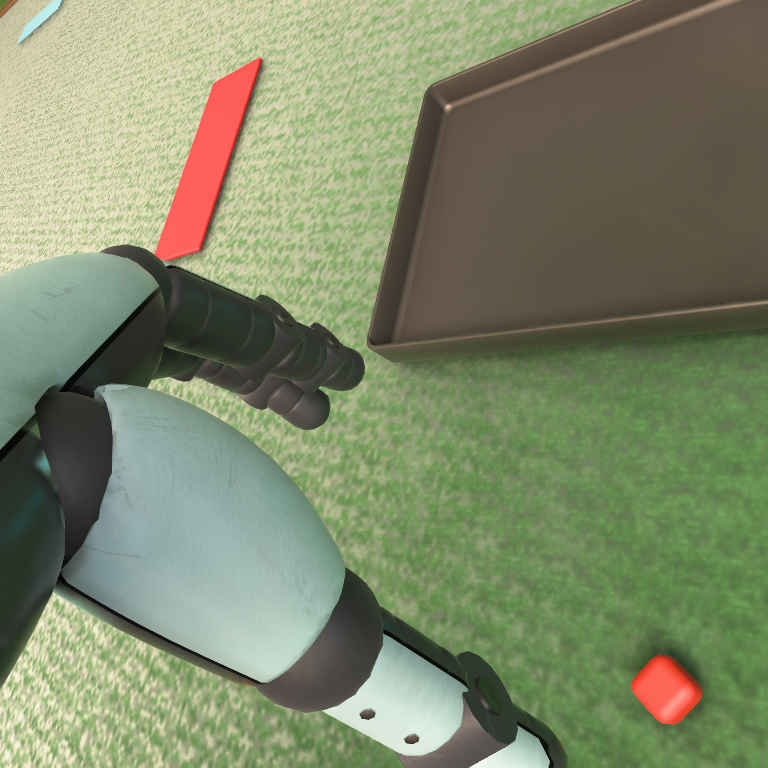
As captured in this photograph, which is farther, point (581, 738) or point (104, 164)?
point (104, 164)

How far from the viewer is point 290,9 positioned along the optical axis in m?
0.738

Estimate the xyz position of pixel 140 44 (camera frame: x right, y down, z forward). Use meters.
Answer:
(-0.340, -0.474, 1.021)

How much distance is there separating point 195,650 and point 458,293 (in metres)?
0.354

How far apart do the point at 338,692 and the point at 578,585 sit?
0.252 metres

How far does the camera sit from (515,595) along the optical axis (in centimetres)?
33.8

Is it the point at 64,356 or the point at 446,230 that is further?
the point at 446,230

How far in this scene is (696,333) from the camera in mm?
315

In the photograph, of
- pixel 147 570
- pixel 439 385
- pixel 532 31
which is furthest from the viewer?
pixel 532 31

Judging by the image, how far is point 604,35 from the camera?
409 mm

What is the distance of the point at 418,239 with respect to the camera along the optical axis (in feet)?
1.506

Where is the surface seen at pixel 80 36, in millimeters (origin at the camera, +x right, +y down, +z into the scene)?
(-523, -598, 1260)

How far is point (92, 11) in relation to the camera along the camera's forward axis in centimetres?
127.0

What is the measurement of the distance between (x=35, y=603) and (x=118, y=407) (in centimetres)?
2.1

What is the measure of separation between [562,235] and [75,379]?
0.340 meters

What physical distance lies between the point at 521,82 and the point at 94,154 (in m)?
0.712

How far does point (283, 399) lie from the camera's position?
0.597ft

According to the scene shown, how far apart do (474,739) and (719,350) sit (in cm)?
26.2

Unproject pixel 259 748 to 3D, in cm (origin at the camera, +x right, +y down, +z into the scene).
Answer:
(-6.9, 20.1, 40.4)

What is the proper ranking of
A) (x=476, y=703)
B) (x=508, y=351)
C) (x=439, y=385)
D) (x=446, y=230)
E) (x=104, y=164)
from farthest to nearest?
1. (x=104, y=164)
2. (x=446, y=230)
3. (x=439, y=385)
4. (x=508, y=351)
5. (x=476, y=703)

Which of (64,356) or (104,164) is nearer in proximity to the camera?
(64,356)

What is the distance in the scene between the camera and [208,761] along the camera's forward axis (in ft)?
1.396

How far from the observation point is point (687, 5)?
1.247 ft
